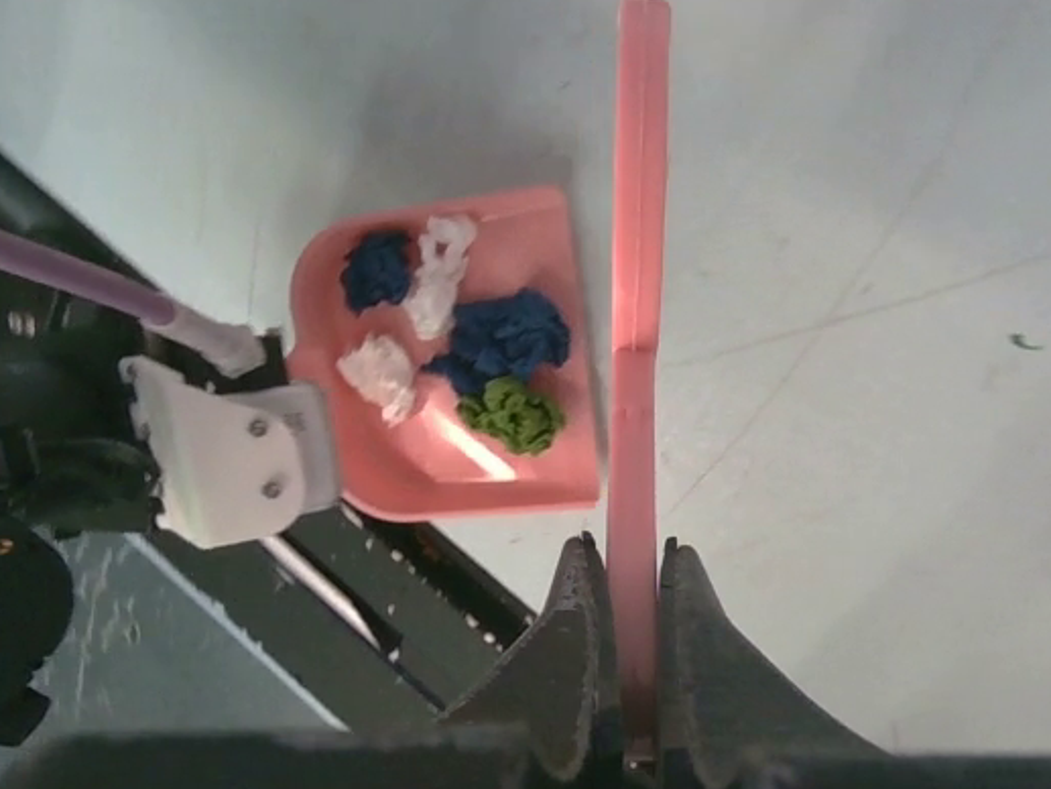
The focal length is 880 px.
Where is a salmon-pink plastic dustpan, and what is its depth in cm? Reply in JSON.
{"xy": [425, 468], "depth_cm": 44.2}
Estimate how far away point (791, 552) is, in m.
0.40
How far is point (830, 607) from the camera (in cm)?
40.2
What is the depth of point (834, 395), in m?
0.38
